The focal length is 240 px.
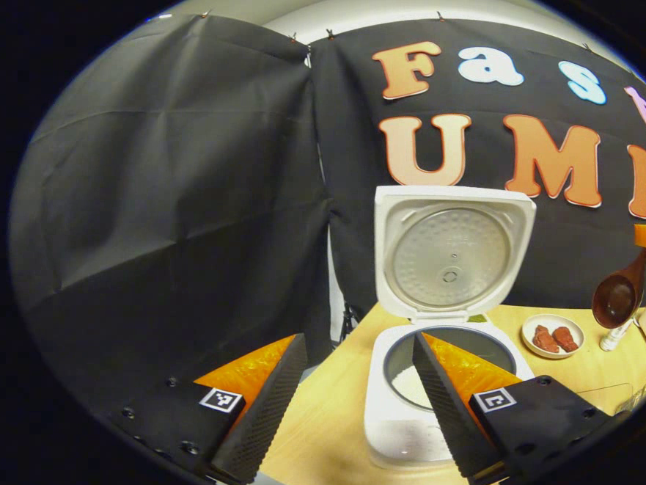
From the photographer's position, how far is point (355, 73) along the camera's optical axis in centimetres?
79.1

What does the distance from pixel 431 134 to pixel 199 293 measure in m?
0.947

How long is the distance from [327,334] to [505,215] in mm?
1277

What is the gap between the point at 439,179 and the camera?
28.26 inches

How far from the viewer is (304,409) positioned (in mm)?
351

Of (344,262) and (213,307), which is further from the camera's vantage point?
(344,262)

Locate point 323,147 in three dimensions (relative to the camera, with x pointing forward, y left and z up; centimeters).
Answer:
(99.0, 0.9, 49.2)

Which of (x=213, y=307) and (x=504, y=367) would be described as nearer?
(x=504, y=367)

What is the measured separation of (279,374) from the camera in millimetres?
97

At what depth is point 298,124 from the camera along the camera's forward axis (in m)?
0.871

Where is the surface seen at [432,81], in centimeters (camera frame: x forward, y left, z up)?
(60.0, -37.4, 68.5)

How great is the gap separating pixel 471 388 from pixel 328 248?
3.593ft

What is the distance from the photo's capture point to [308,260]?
102.1 centimetres

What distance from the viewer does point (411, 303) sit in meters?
0.376

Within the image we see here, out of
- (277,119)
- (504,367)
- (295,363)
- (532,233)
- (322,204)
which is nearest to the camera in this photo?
(295,363)

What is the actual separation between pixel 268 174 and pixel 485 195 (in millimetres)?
694

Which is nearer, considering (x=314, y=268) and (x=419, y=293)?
(x=419, y=293)

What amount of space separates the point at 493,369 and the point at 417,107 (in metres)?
0.918

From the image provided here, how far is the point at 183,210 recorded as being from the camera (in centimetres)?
52.6

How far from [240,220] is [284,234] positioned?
0.219m

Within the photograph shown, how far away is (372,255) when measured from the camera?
3.464ft

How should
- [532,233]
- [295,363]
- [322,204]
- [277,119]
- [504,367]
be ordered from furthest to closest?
[322,204]
[277,119]
[532,233]
[504,367]
[295,363]

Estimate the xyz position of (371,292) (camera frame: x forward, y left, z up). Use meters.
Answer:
(1.130, -0.238, -0.285)
